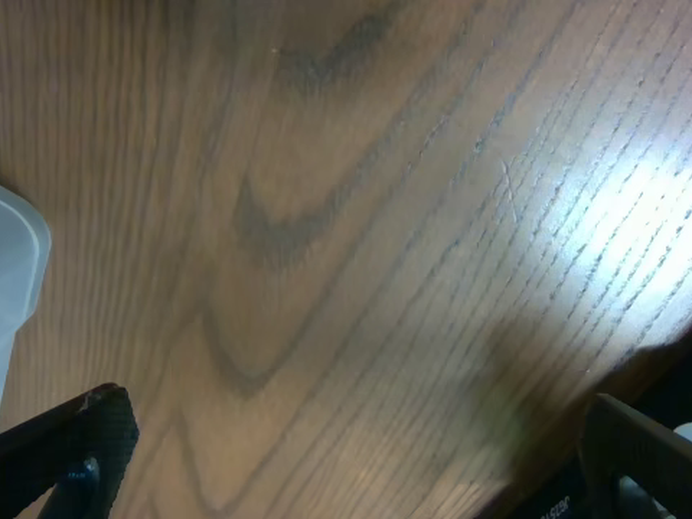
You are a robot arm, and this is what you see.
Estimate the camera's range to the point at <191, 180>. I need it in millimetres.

203 millimetres

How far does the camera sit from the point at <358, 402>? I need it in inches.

9.8 inches

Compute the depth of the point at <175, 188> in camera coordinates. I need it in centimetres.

20.6 centimetres

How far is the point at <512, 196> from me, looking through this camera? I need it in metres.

0.181 metres

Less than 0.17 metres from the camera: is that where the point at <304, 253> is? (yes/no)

no

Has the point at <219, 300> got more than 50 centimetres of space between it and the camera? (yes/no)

no

